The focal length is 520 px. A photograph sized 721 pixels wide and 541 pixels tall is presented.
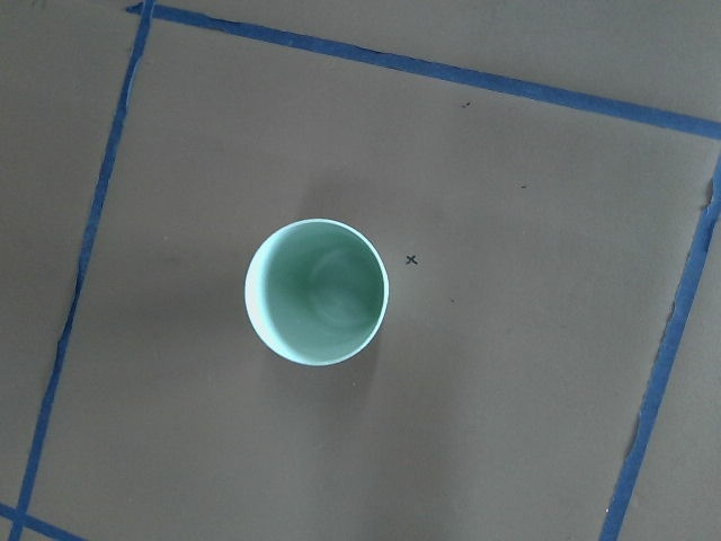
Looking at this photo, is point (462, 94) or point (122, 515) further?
point (122, 515)

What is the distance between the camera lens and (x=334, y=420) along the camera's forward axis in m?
0.353

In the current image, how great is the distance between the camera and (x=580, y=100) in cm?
32.3

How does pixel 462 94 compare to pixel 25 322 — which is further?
pixel 25 322

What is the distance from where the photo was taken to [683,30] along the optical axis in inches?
12.26

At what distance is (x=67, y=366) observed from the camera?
39.0cm

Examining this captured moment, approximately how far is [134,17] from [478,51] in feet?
0.815

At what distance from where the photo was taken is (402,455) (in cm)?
34.4

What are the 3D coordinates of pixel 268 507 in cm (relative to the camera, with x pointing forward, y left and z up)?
(36.2, 6.5, -16.6)

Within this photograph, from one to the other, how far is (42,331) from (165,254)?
4.66 inches

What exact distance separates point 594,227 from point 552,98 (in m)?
0.084

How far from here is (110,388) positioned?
383 millimetres

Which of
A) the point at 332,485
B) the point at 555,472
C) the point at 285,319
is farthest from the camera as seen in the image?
the point at 332,485

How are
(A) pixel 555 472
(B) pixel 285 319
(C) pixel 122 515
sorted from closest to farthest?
1. (B) pixel 285 319
2. (A) pixel 555 472
3. (C) pixel 122 515

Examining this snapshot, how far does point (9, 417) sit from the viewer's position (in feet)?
1.314

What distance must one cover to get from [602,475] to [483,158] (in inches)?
8.30

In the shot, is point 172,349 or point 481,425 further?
point 172,349

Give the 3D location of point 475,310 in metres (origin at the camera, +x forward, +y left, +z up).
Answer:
(0.335, -0.073, -0.027)

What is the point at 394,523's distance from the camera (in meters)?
0.345

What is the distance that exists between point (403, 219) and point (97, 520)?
0.317 meters

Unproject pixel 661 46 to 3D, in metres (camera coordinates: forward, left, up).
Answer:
(0.314, -0.181, 0.134)

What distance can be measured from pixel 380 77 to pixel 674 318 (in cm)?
23.8

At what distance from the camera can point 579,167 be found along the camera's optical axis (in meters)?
0.323
